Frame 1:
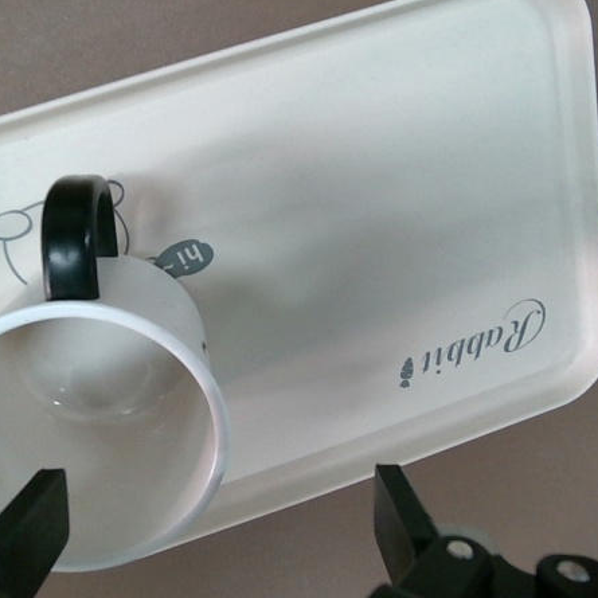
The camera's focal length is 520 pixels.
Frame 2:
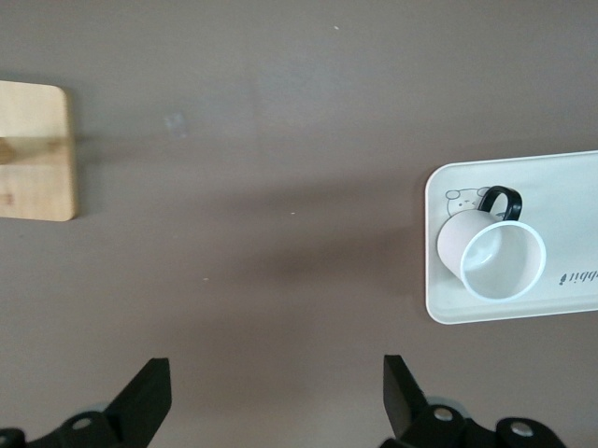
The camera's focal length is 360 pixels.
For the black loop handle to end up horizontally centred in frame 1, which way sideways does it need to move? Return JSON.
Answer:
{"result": "right"}
